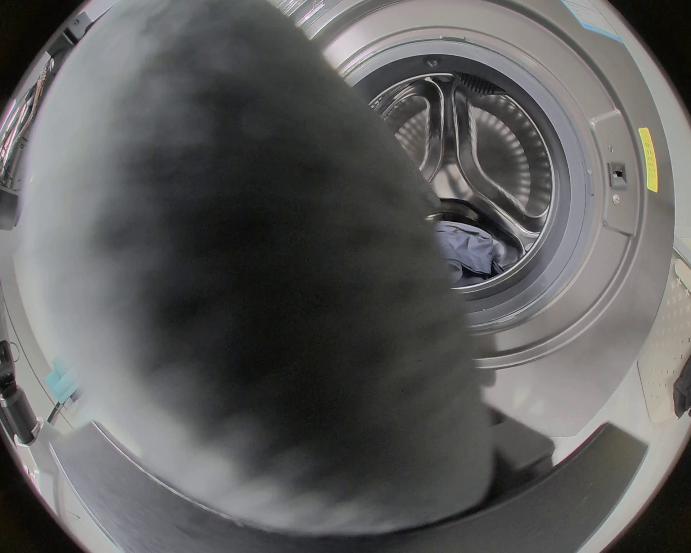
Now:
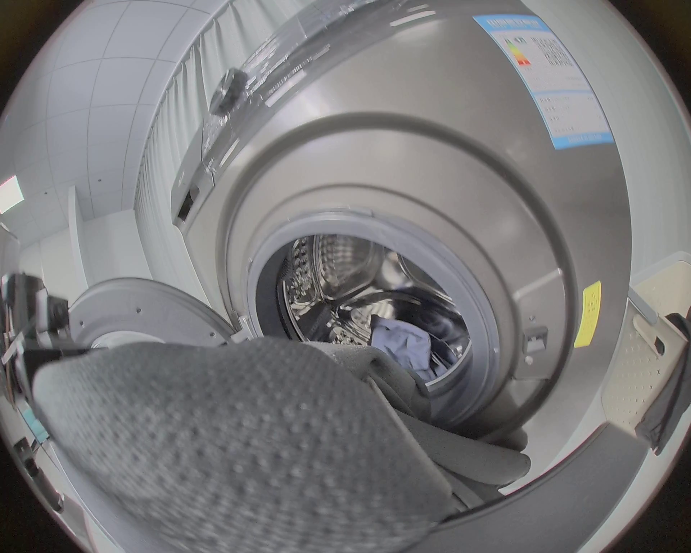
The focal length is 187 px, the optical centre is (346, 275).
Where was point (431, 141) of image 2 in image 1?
out of view
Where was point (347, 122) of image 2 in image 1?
out of view
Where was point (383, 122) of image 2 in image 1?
out of view
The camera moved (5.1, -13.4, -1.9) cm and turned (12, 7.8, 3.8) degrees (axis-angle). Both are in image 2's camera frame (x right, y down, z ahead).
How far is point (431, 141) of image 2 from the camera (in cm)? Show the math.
In image 1: out of view, so can't triangulate
Depth by eye ~ 9.8 cm
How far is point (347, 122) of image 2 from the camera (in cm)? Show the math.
In image 1: out of view, so can't triangulate
Depth by eye ~ 11.3 cm
